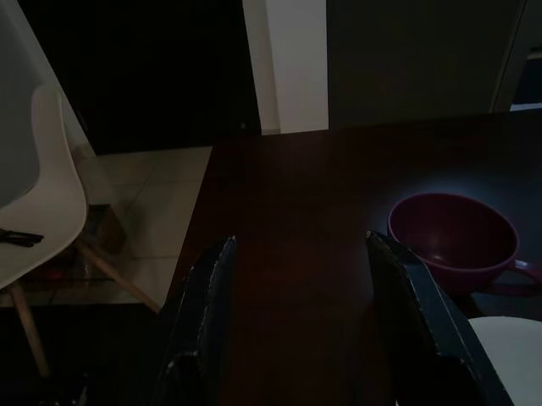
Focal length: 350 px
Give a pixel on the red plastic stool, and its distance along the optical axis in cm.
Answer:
I can't find the red plastic stool in this picture.
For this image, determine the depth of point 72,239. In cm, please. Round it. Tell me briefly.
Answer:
About 87 cm.
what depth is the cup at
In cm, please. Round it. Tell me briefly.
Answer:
Estimated at 33 cm.
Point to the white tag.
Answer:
I don't see the white tag anywhere in the frame.
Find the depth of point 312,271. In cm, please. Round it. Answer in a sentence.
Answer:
I'd estimate 35 cm.
